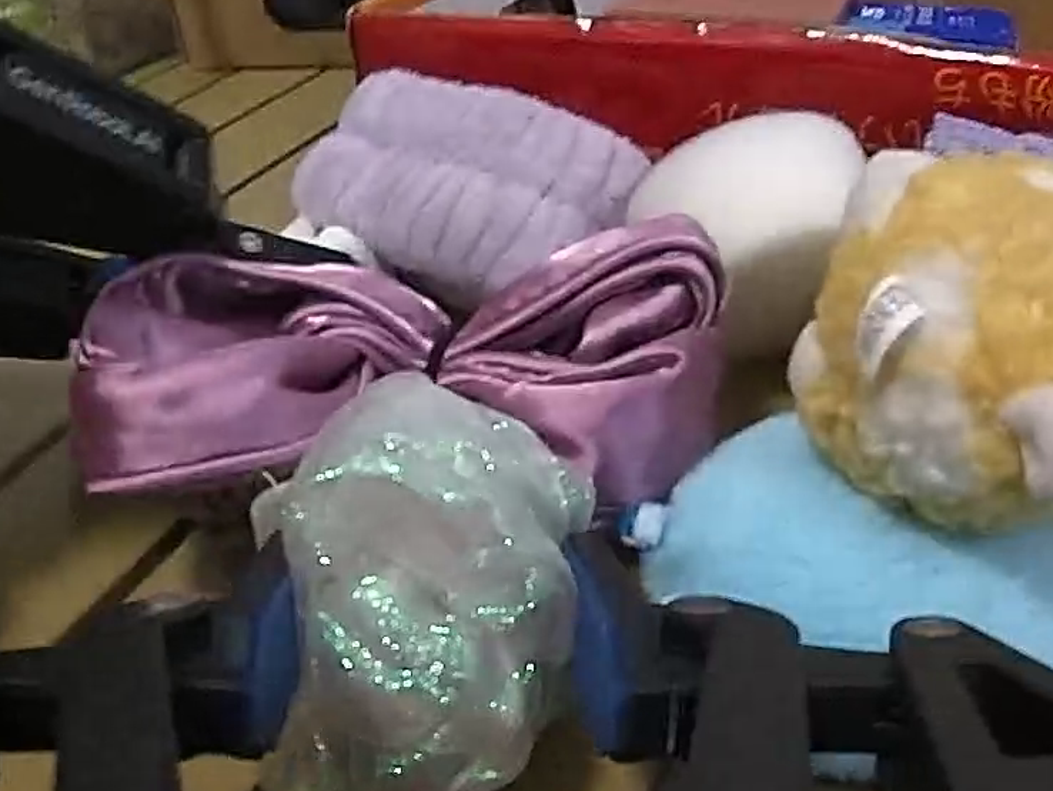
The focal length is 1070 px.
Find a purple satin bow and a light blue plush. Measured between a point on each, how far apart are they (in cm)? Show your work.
Purple satin bow: at (216, 369), depth ≈ 18.6 cm
Light blue plush: at (762, 523), depth ≈ 15.2 cm
Gap across the image ≈ 9.0 cm
Depth gap = 18.6 - 15.2 = 3.4 cm
Distance = sqrt(gap across the image^2 + depth gap^2) = sqrt(9.0^2 + 3.4^2) = 9.6 cm
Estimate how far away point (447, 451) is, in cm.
13.2
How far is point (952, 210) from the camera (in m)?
0.14
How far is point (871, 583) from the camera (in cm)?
13.8
